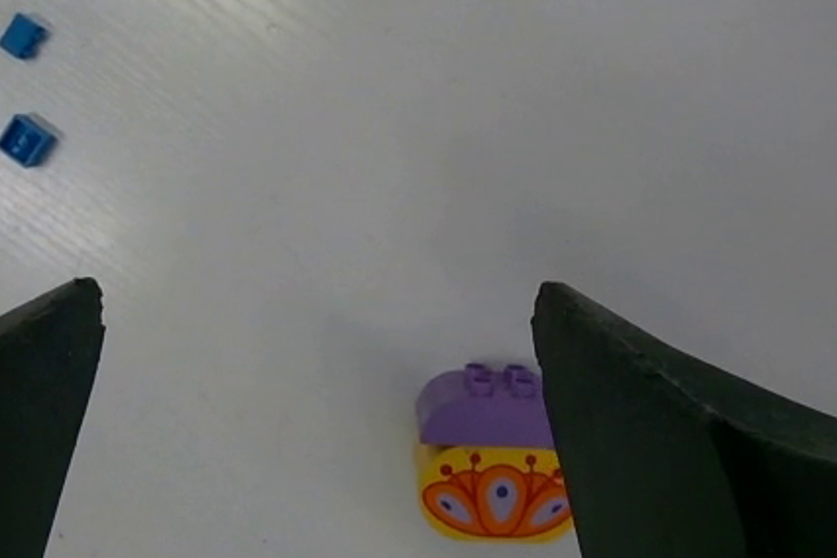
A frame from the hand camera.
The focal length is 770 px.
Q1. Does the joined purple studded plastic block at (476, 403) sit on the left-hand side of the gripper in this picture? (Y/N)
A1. N

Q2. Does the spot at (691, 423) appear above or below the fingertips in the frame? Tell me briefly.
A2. In the frame, the spot at (691, 423) is below the fingertips.

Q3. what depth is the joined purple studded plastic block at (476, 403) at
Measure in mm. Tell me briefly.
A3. Its depth is about 290 millimeters.

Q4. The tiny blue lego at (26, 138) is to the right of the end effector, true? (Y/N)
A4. N

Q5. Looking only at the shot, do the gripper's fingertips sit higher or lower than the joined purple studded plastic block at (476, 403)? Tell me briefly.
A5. The gripper's fingertips are higher in the shot.

